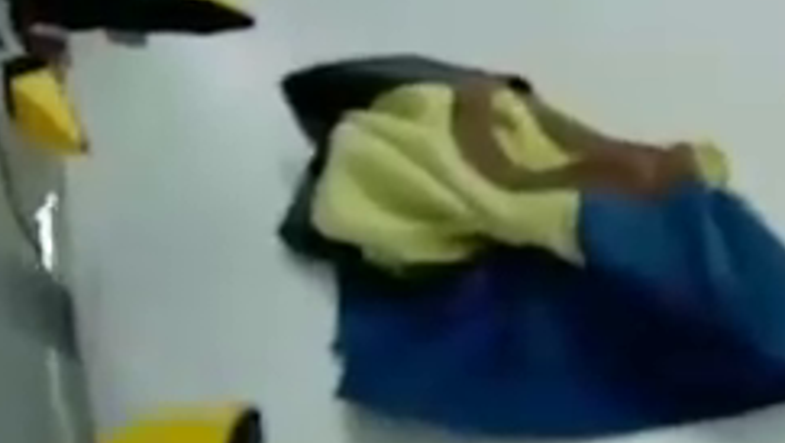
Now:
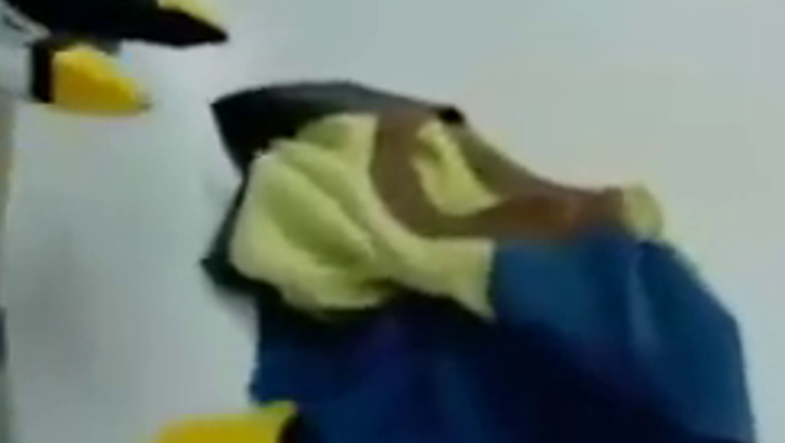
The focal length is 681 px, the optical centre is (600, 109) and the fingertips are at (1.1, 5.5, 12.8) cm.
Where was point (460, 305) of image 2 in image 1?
[550, 253]
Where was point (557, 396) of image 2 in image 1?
[641, 334]
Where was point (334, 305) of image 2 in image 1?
[420, 260]
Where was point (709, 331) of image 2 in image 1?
[777, 270]
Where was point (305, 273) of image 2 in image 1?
[390, 232]
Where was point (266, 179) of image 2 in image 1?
[347, 147]
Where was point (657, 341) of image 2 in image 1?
[734, 278]
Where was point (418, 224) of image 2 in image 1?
[502, 181]
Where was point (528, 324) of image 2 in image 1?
[615, 268]
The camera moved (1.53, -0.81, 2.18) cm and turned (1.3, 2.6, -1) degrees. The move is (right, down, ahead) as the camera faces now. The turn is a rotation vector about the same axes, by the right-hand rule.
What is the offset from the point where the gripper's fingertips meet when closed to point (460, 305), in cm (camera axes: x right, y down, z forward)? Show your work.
Same point in image 1: (550, 253)
Lens distortion: too large to triangulate
Depth ≈ 21.0 cm
Right of the camera ≈ -4.5 cm
Down from the camera ≈ 6.3 cm
From the fingertips = (right, down, depth) − fingertips = (-4.5, 6.3, 21.0) − (1.1, 5.5, 12.8) = (-5.6, 0.8, 8.2) cm
If I closed now, would that point be between the fingertips? no
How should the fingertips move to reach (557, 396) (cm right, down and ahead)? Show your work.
Same point in image 1: (641, 334)
Lens distortion: too large to triangulate
Depth ≈ 19.0 cm
Right of the camera ≈ -1.3 cm
Down from the camera ≈ 8.5 cm
From the fingertips = (right, down, depth) − fingertips = (-1.3, 8.5, 19.0) − (1.1, 5.5, 12.8) = (-2.4, 3.0, 6.2) cm
If I closed now, would that point be between the fingertips? no
